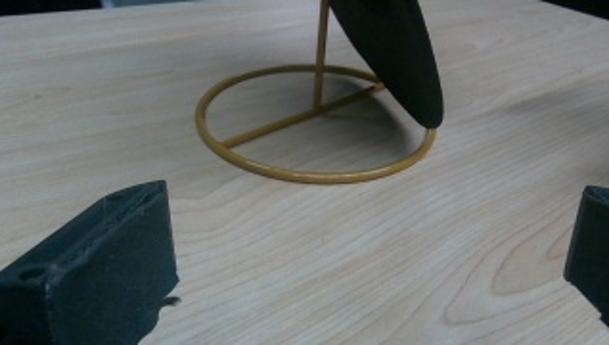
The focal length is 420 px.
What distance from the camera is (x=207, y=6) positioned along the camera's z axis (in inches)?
19.70

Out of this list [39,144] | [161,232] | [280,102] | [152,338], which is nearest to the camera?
[161,232]

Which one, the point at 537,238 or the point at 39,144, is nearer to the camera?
the point at 537,238

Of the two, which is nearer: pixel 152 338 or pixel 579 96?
pixel 152 338

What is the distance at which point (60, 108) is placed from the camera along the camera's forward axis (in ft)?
0.939

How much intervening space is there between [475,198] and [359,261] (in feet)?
0.270

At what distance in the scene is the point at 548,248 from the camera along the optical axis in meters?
0.189

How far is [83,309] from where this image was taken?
0.213 ft

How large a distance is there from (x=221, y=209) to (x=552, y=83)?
0.315 metres

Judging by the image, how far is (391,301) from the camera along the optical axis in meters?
0.163

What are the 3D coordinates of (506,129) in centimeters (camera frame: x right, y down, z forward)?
(14.2, -3.0, 28.3)

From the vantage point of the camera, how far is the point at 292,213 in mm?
205

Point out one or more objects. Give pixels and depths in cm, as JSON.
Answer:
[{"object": "cap", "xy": [393, 33], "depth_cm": 21.0}]

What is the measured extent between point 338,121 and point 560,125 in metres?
0.163

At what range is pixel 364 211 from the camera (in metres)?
0.207

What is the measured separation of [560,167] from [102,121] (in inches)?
11.33

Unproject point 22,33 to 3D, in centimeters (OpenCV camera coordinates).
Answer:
(-25.7, -12.7, 40.0)

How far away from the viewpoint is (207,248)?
0.185m
